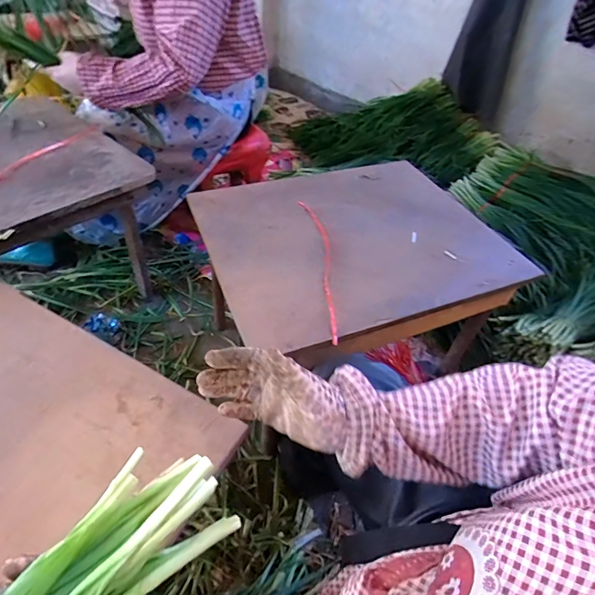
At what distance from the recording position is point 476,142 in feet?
5.057

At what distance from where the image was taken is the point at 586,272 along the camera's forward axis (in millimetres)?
1152

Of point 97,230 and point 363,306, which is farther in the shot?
point 97,230

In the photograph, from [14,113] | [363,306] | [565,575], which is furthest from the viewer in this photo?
[14,113]

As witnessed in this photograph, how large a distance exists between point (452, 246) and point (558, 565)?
603 mm

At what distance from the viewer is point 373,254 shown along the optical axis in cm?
73.9

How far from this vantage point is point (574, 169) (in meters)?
1.503

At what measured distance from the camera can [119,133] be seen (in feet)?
3.568

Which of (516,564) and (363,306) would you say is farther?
(363,306)

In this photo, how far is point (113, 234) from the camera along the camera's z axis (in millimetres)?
1180

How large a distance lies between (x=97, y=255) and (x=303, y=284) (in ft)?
2.749

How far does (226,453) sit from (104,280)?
0.839m

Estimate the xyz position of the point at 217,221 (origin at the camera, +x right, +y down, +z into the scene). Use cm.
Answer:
(-15.9, -15.1, 76.4)

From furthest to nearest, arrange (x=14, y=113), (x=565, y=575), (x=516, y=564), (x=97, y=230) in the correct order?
(x=97, y=230)
(x=14, y=113)
(x=516, y=564)
(x=565, y=575)

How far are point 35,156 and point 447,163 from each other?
1335mm

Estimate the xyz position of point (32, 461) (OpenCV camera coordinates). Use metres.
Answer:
(-0.327, 0.203, 0.472)

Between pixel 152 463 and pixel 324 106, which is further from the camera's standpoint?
pixel 324 106

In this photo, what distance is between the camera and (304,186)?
2.911 ft

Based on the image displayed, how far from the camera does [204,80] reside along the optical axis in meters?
1.003

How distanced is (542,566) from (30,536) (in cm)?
48.3

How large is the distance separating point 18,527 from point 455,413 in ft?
1.577

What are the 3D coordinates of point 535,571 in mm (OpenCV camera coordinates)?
(150, 172, 241)

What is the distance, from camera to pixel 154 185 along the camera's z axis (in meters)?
1.152
